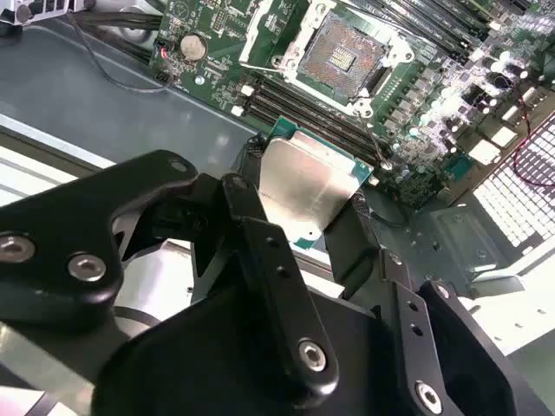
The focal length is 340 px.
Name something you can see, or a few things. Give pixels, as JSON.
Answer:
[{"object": "cpu cover", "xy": [257, 33]}]

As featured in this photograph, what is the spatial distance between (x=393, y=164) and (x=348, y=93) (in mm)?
89

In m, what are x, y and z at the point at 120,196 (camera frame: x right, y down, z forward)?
(-0.038, -0.002, 0.083)

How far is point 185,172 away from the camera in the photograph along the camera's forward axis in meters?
0.105

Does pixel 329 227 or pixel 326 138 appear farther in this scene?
pixel 326 138

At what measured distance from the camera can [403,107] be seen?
0.989ft

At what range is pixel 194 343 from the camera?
6.4 centimetres

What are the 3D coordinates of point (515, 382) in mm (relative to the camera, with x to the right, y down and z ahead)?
(59, 43, 83)

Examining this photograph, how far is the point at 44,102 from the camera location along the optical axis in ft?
0.655

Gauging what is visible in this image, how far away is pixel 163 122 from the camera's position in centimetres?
25.6

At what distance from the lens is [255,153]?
14.1cm

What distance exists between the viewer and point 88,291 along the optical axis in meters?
0.060

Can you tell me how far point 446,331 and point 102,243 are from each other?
0.095 meters

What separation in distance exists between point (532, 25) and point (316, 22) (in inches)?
6.72

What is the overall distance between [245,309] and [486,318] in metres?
0.239

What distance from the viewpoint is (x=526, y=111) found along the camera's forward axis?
29.1cm

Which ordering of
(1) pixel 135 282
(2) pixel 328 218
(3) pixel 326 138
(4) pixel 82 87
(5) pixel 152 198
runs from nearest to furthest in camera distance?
(5) pixel 152 198 < (2) pixel 328 218 < (4) pixel 82 87 < (3) pixel 326 138 < (1) pixel 135 282

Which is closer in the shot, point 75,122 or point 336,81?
point 75,122
